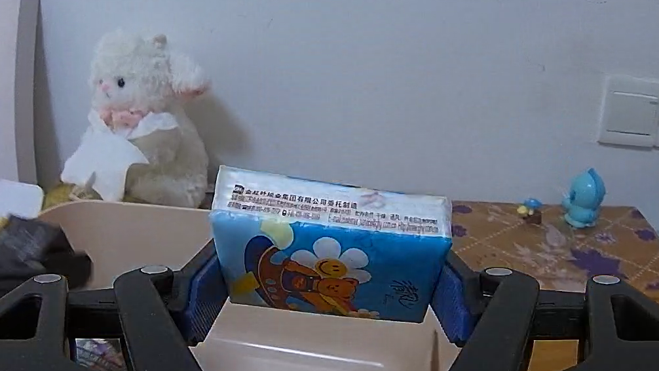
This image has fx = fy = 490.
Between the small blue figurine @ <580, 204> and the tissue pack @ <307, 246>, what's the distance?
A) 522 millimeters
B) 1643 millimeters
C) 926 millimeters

A

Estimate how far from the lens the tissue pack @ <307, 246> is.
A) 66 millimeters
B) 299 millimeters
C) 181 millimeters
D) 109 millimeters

D

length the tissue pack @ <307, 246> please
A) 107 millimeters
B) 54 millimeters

B

